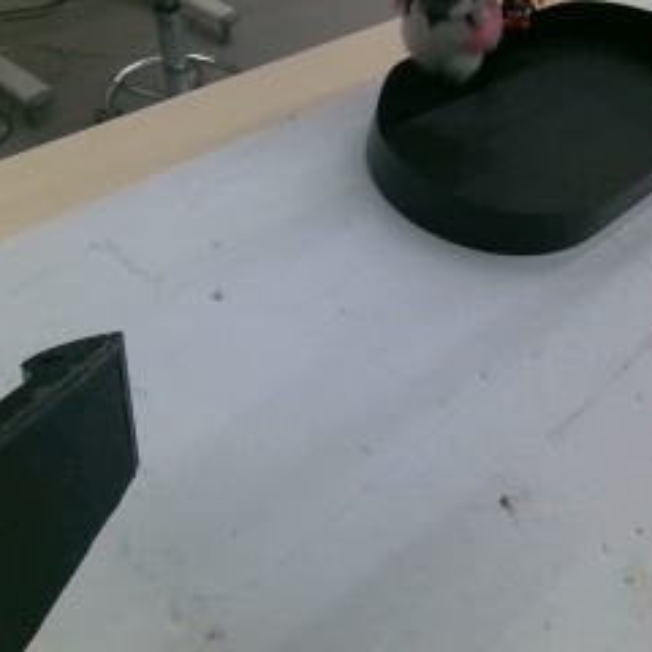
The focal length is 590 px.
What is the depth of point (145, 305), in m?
0.27
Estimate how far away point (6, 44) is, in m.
1.52
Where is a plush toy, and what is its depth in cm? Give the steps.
Location: (455, 28)
Endpoints: (403, 40), (498, 40)
Apparent size = 498 − 403 = 95 px
Real size ≈ 5.5 cm
Distance from the camera = focal length × real size ÷ apparent size = 590 × 5.5 ÷ 95 = 34.2 cm
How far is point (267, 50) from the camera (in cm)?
163.1
